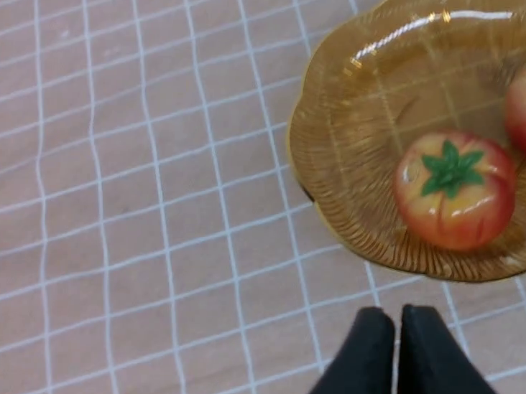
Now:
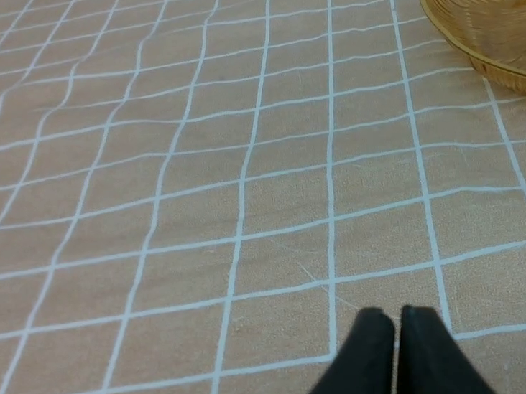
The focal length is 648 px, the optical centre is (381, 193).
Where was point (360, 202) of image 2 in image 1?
[271, 364]
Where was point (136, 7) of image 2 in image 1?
[12, 97]
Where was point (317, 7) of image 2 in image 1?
[193, 104]
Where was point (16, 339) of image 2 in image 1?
out of view
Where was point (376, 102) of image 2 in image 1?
[267, 241]
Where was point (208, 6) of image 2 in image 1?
[85, 96]
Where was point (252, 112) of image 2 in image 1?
[163, 254]
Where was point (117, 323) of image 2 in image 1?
out of view
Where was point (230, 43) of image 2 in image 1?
[121, 157]
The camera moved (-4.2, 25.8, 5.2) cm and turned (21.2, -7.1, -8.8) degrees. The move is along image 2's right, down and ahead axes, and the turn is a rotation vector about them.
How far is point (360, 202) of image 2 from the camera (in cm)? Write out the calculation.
Match in image 1: (271, 364)
Lens distortion: small
Corrected for the turn = (271, 364) rotated by (-21.2, 7.1, 8.8) degrees = (291, 639)
Parallax in y = 639 - 202 = 437 px
Pixels from centre = 639 - 193 = 446 px
Depth = (focal length * move down - pixels from centre * move ahead) / parallax = (648 * 25.8 - 446 * 5.2) / 437 = (16718.4 - 2319.2) / 437 = 14399.2 / 437 = 33.0 cm
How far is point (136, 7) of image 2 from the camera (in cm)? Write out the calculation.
Match in image 1: (12, 97)
Lens distortion: small
Corrected for the turn = (12, 97) rotated by (-21.2, 7.1, 8.8) degrees = (112, 291)
Parallax in y = 291 - 7 = 284 px
Pixels from centre = 291 - 193 = 98 px
Depth = (focal length * move down - pixels from centre * move ahead) / parallax = (648 * 25.8 - 98 * 5.2) / 284 = (16718.4 - 509.6) / 284 = 16208.8 / 284 = 57.1 cm
